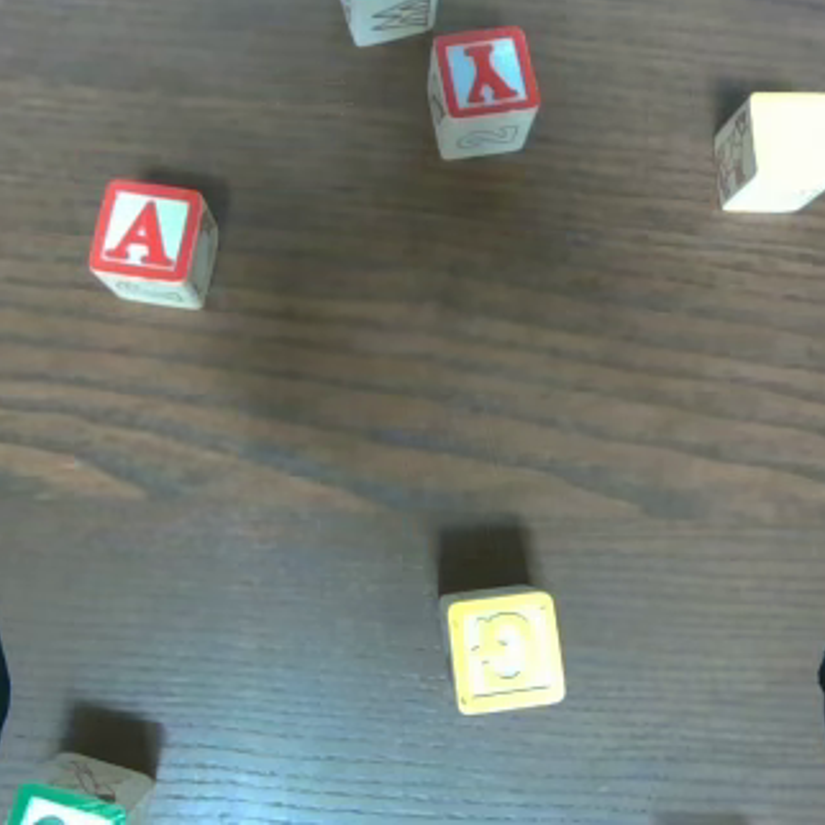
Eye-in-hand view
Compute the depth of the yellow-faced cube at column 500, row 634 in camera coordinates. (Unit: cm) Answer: That's 23 cm.
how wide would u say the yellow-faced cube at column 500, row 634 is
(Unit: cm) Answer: About 3 cm, judging by the image.
